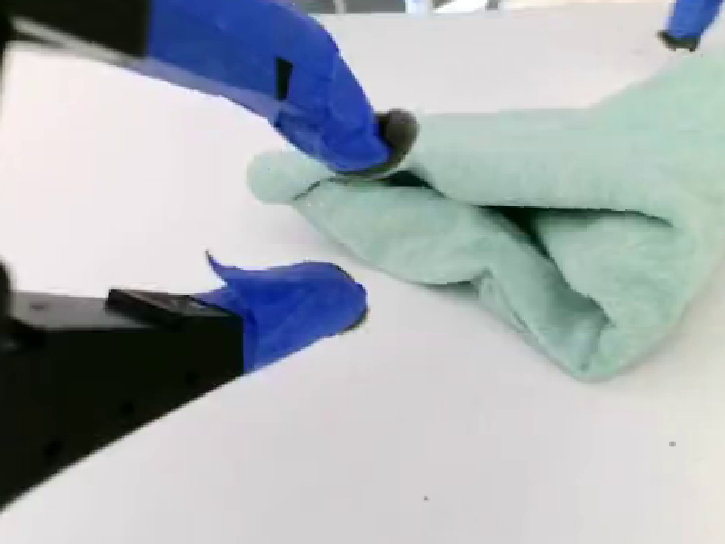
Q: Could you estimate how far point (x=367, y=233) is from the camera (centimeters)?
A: 32.4 centimeters.
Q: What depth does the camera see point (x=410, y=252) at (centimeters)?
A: 31.2 centimeters.
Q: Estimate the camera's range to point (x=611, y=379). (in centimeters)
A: 24.3 centimeters.
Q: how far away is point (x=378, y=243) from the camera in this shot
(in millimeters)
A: 321 millimeters.
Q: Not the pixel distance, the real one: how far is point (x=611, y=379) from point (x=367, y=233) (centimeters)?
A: 12.9 centimeters.
